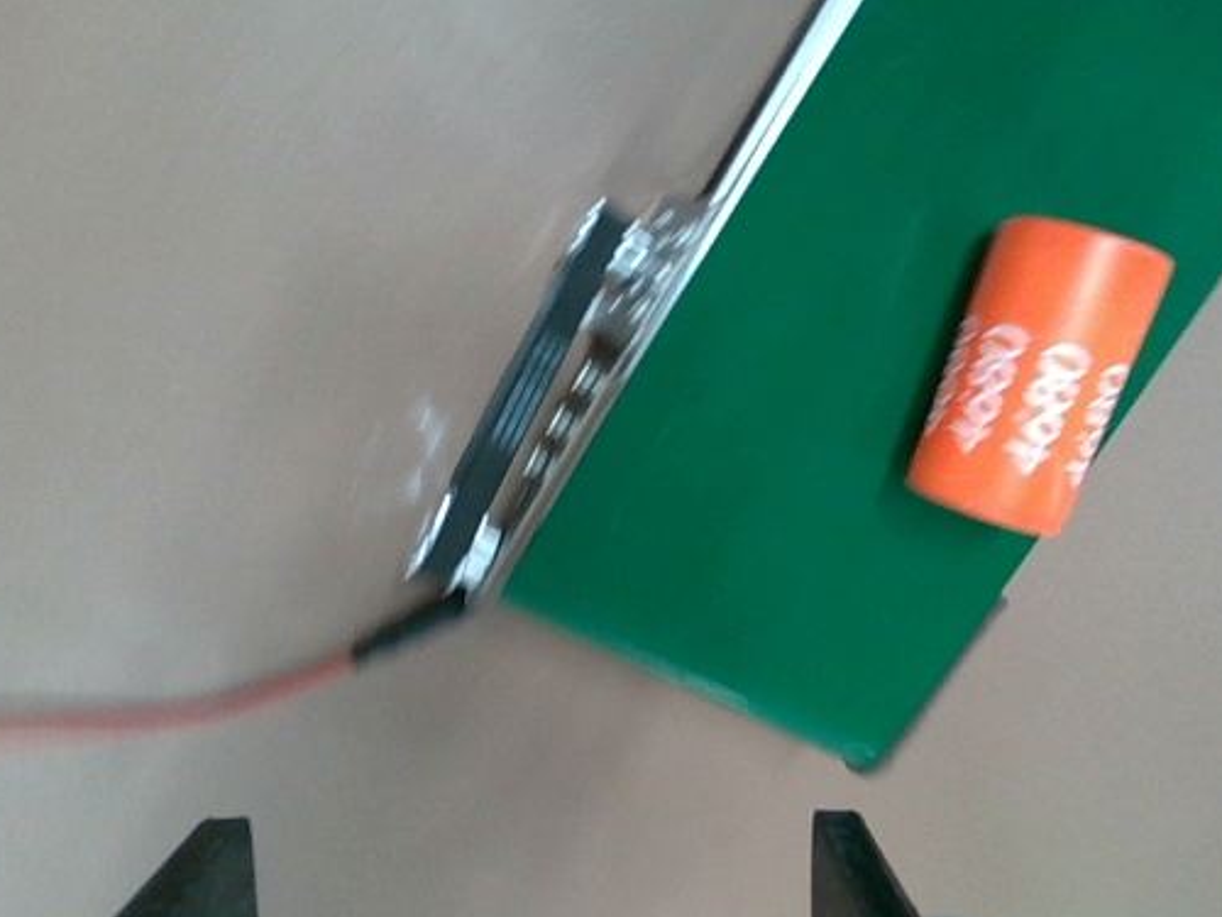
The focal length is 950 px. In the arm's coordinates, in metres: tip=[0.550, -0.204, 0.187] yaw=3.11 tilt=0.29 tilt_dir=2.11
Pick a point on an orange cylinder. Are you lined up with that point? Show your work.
Orange cylinder: at (1066, 294)
Spot straight below the gripper: (494, 550)
Error right in the picture ≈ 0.157 m
Error up in the picture ≈ 0.073 m
Picture right, in the arm's axes = (cos(yaw), sin(yaw)) = (cos(3.11), sin(3.11)) = (-1.000, 0.032)
Picture up, in the arm's axes = (-sin(yaw), cos(yaw)) = (-0.032, -1.000)
Move = error right × picture right + error up × picture up = 0.157 × (-1.000, 0.032) + 0.073 × (-0.032, -1.000) = (-0.159, -0.068) m
Goal = tip + move = (0.550, -0.204) + (-0.159, -0.068) = (0.391, -0.272) m
Distance to move = √((-0.159)² + (-0.068)²) = 0.173 m
Lined up (within 0.02 m)? 0.173 ≥ 0.02, so no
